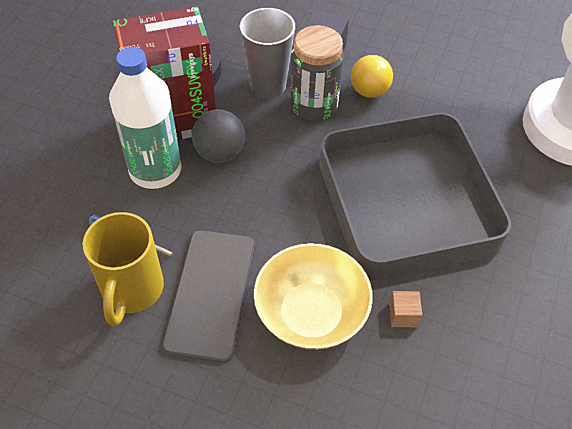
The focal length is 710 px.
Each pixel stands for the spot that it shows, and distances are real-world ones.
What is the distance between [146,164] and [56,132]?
6.75 inches

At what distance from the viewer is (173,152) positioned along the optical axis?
0.860 m

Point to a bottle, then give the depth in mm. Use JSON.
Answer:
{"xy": [144, 121], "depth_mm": 789}

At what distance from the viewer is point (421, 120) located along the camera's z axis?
0.915m

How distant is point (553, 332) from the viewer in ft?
2.568

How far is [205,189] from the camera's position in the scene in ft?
2.916

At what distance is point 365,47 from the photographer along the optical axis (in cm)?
104.2

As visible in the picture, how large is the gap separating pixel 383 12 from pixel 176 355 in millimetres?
627

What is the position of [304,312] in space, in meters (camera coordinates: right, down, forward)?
(0.020, 0.109, 0.787)

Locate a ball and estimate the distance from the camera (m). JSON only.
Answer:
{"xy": [218, 136], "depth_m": 0.862}

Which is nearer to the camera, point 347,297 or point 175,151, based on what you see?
point 347,297

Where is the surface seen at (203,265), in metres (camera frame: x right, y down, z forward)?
(-0.095, 0.059, 0.815)

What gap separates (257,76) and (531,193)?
1.265 feet

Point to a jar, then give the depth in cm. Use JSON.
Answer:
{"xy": [316, 72], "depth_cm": 87.8}

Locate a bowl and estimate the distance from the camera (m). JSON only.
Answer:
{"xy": [313, 296], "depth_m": 0.799}

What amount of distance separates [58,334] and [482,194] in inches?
20.67

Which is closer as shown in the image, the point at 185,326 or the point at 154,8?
the point at 185,326

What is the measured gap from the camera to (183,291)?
0.796 m

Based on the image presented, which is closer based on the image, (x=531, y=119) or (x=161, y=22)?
(x=161, y=22)

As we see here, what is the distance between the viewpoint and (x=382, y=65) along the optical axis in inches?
37.11

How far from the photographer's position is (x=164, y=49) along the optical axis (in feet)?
2.653
